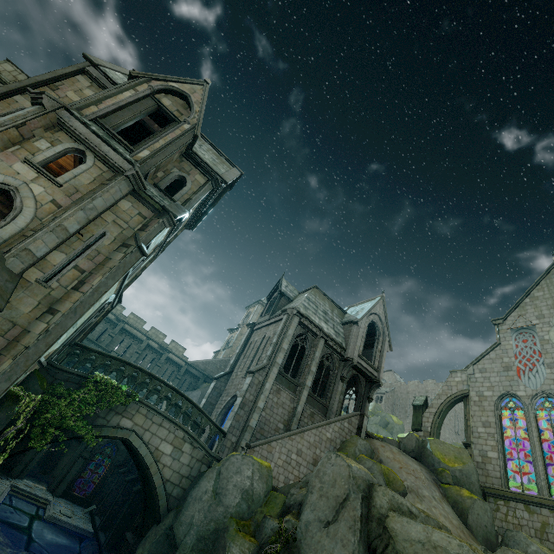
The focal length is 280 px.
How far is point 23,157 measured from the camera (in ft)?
34.8

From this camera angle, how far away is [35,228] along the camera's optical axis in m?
9.94

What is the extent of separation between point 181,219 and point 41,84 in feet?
29.6

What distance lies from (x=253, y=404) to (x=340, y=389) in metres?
8.93

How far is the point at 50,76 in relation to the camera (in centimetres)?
1394

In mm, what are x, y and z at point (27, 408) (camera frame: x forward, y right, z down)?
(10156, -9156, 4808)

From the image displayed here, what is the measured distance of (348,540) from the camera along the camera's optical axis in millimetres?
9625

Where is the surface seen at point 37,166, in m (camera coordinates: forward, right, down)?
(10.62, -9.18, -4.23)

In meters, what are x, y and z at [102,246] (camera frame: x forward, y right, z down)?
(11.53, -7.26, -1.28)

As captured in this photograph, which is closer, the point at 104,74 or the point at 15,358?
the point at 15,358

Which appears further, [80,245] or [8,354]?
[80,245]

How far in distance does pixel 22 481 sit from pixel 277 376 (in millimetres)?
21179

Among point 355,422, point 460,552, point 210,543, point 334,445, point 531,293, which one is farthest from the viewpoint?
point 531,293

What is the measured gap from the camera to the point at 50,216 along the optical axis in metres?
10.4

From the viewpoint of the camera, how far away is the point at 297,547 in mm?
10273

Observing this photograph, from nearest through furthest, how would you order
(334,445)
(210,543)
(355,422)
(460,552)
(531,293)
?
(460,552) < (210,543) < (334,445) < (355,422) < (531,293)

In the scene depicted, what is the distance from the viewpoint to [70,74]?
14.7m

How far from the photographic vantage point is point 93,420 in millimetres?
12016

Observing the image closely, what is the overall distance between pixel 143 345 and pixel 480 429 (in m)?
34.4

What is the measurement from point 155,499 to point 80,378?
6309 mm

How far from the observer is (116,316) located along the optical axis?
32781 millimetres

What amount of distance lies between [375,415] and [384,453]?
30.2 m

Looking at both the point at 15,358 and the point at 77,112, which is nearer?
the point at 15,358
